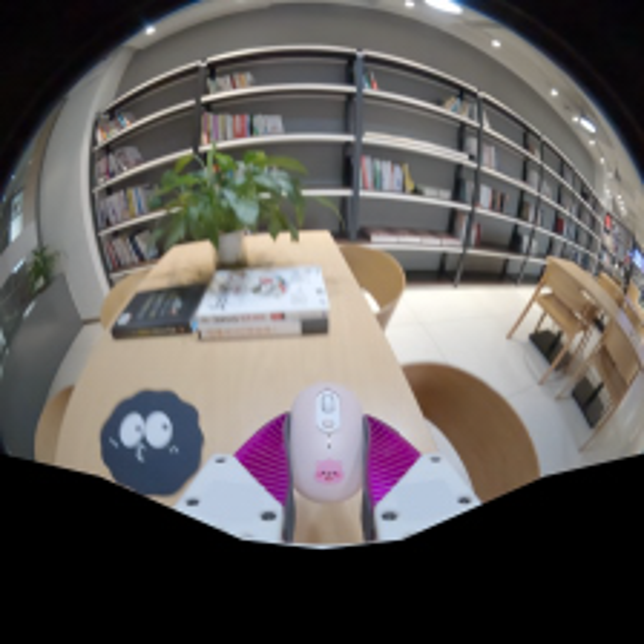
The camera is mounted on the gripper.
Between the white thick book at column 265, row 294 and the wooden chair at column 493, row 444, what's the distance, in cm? 55.9 centimetres
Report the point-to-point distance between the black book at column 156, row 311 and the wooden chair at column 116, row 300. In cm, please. 42.8 centimetres
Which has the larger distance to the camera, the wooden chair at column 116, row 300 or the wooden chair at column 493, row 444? The wooden chair at column 116, row 300
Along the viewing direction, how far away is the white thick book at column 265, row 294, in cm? 51.9 centimetres
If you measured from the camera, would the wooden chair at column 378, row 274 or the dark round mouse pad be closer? The dark round mouse pad
